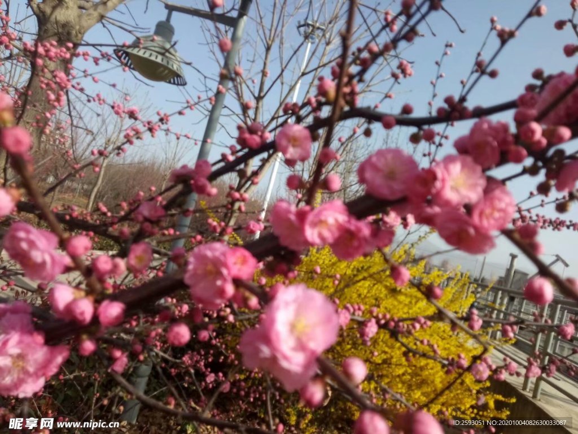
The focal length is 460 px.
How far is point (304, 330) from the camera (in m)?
0.13
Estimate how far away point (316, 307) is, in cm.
13.6
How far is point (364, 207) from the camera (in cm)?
15.0
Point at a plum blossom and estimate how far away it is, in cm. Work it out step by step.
Pixel: (291, 335)
Edges: (267, 370), (321, 294)
Apparent size = √((321 − 267)² + (370 − 294)²) = 93 px
Real size ≈ 2.7 cm
Distance = focal length × real size ÷ apparent size = 460 × 2.7 ÷ 93 = 13.4 cm
